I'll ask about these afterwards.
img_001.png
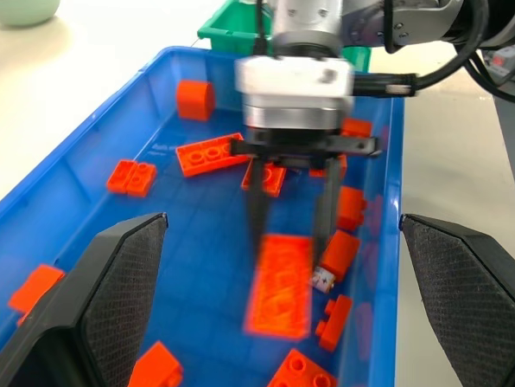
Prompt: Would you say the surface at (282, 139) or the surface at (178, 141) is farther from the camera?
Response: The surface at (178, 141)

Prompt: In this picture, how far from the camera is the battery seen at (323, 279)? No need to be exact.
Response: Approximately 218 mm

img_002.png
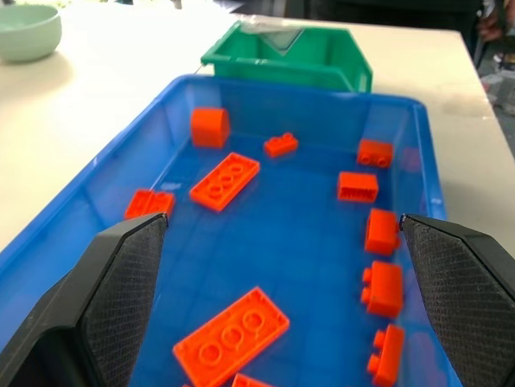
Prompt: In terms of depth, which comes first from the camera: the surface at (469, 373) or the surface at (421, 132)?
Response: The surface at (469, 373)

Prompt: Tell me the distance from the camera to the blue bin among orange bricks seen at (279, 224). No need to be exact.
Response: Approximately 268 mm

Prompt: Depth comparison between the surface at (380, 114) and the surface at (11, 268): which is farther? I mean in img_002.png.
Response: The surface at (380, 114)

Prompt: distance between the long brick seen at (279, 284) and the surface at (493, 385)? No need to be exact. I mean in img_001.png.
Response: Approximately 159 mm

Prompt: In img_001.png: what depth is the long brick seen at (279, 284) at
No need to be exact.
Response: Approximately 217 mm

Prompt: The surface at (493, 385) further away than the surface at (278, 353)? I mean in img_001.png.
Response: Nope

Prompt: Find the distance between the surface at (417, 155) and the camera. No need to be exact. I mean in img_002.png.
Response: Approximately 245 mm

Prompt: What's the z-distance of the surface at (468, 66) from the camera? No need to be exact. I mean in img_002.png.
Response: Approximately 525 mm

